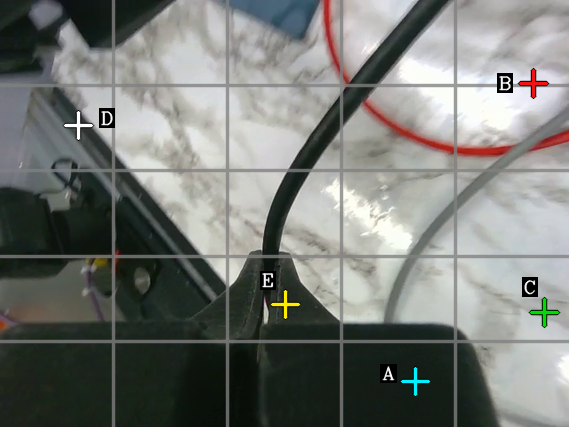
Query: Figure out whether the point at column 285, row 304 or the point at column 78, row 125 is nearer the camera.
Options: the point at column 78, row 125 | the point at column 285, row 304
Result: the point at column 285, row 304
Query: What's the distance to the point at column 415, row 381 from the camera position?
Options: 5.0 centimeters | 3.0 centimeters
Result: 3.0 centimeters
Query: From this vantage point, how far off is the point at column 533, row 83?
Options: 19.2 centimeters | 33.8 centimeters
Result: 19.2 centimeters
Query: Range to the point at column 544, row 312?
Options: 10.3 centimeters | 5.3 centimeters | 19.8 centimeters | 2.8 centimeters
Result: 19.8 centimeters
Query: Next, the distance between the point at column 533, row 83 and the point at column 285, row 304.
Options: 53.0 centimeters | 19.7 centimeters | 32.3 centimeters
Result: 19.7 centimeters
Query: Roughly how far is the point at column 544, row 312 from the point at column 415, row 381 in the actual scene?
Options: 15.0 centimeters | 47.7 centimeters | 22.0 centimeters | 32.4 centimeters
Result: 22.0 centimeters
